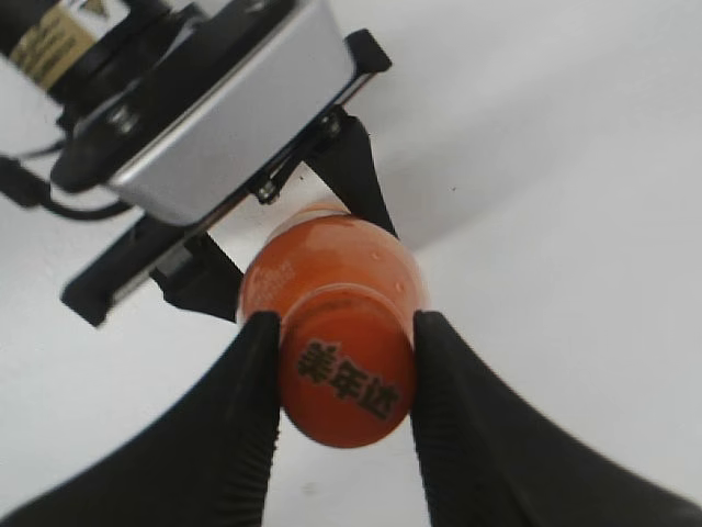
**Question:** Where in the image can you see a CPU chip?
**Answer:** I can't find the CPU chip in this picture.

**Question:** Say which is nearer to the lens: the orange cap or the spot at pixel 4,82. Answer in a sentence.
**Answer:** Between the orange cap and the spot at pixel 4,82, the one closer to the camera is the orange cap.

